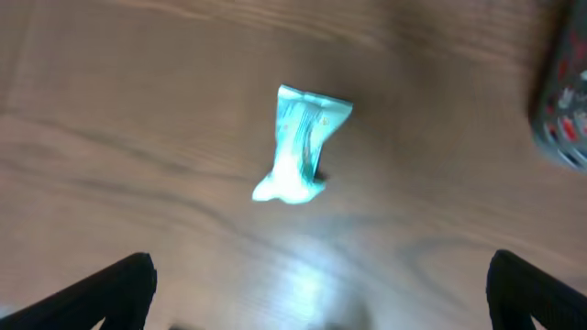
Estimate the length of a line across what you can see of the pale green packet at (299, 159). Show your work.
Physical size: about 12.5 cm
Edge pixels: (289, 203), (316, 94)
Apparent size = sqrt((316 - 289)^2 + (203 - 94)^2) = 112 px
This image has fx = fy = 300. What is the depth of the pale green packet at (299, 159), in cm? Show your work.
Depth = focal length * physical size / apparent size = 300 * 12.5 / 112 = 33.5 cm
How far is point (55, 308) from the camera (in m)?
0.06
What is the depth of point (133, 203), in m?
0.39
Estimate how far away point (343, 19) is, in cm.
35.3
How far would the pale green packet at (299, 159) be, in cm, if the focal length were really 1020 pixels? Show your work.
Depth = focal length * physical size / apparent size = 1020 * 12.5 / 112 = 113.8 cm
